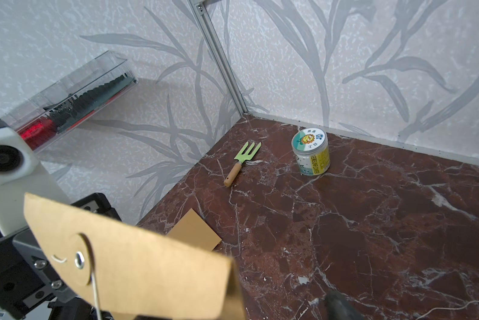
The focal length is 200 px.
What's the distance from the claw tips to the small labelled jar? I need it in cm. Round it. 45 cm.
